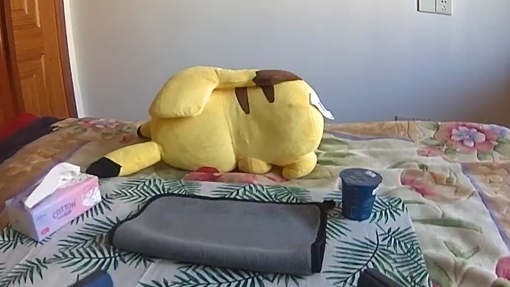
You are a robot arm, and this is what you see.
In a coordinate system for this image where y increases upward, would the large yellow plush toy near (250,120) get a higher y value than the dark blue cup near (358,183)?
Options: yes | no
yes
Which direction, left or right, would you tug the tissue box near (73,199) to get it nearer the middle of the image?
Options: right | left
right
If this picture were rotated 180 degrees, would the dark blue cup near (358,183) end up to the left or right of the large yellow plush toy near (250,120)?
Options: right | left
left
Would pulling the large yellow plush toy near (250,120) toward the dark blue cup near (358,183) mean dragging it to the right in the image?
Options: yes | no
yes
